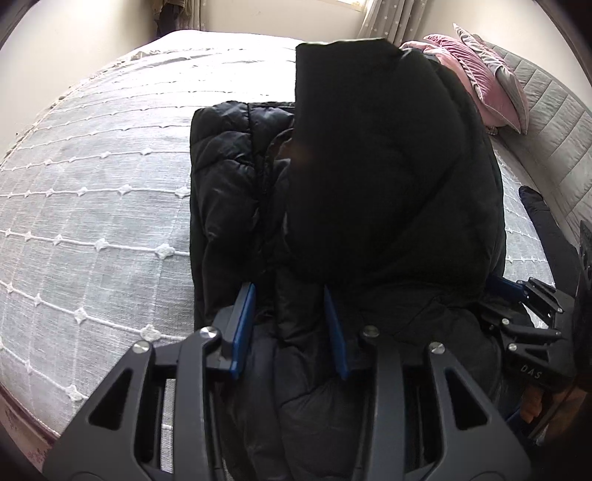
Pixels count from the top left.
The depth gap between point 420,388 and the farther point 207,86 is 12 inches.
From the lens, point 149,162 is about 9 inches away.
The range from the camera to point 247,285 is 4 inches.
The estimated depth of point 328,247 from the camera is 4 inches.
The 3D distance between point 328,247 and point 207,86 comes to 17 inches.
